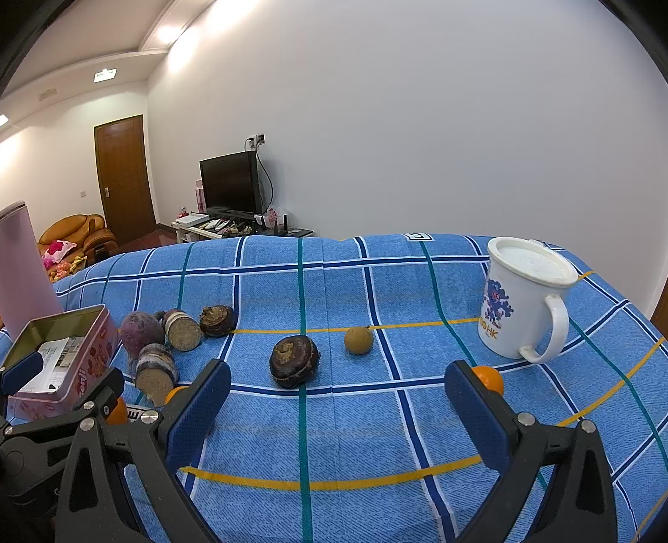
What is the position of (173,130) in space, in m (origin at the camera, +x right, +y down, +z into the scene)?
(-1.963, -1.763, 2.404)

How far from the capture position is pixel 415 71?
0.900 m

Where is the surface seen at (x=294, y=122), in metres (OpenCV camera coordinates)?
(-0.243, -0.928, 1.413)

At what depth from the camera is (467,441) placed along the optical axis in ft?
0.444

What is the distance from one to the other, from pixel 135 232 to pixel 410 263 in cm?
459.3

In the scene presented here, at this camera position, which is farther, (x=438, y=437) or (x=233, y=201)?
(x=233, y=201)

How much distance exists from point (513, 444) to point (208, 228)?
2.114m

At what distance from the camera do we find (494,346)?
21.9 cm

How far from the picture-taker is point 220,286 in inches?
11.71

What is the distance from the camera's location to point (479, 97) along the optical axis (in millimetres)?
792

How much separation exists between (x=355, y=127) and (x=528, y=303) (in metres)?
1.294

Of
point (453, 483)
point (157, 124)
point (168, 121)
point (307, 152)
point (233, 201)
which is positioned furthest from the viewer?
point (157, 124)

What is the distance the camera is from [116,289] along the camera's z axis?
286 millimetres

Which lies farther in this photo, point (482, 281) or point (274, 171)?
point (274, 171)

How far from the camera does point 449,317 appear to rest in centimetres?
27.6

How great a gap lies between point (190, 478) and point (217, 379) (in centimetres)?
11.0

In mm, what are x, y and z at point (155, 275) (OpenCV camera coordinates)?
(-247, 2, 300)

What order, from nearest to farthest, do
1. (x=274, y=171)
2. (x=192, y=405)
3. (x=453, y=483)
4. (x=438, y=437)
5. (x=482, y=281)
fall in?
(x=192, y=405) < (x=453, y=483) < (x=438, y=437) < (x=482, y=281) < (x=274, y=171)

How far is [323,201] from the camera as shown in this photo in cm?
151.3

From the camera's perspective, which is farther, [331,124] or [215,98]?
[215,98]

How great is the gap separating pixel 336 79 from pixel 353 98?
172 millimetres

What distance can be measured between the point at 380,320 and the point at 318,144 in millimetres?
1362

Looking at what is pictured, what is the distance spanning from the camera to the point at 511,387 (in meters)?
0.175
